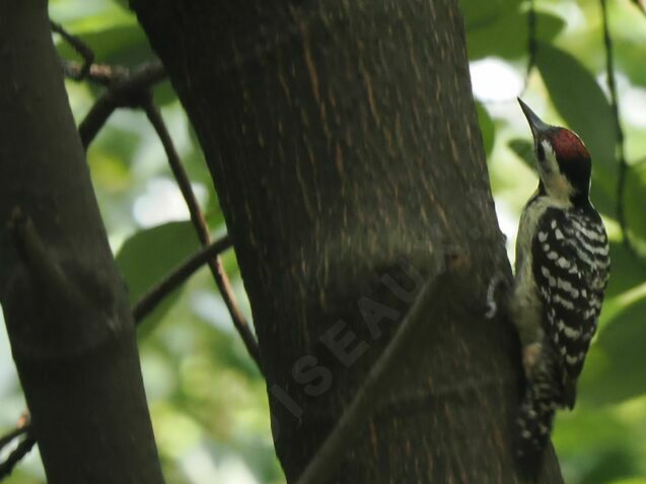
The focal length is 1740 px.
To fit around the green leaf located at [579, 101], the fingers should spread 2.6 cm.
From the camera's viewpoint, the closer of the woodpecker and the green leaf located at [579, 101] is the green leaf.
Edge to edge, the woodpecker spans 4.0 cm.
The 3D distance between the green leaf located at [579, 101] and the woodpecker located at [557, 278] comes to 13.0 cm.
